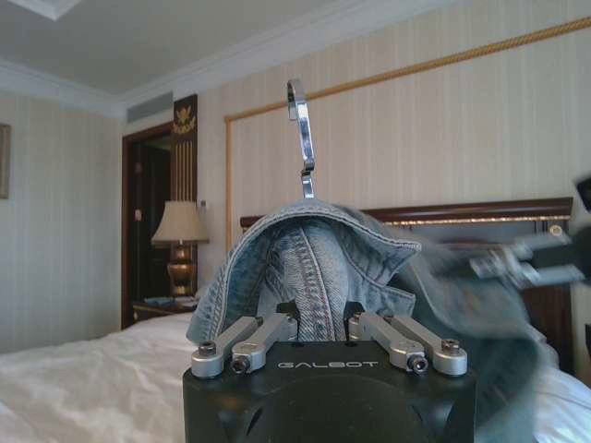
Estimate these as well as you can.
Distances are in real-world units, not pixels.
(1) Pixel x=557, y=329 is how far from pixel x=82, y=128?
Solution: 3.93m
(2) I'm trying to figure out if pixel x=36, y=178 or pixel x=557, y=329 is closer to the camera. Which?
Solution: pixel x=557, y=329
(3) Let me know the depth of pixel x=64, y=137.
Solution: 3.30m
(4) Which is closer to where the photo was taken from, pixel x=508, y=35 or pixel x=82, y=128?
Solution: pixel x=508, y=35
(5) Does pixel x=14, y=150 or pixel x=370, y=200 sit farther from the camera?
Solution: pixel x=14, y=150
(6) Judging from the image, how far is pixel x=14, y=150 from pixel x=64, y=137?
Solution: 0.42m
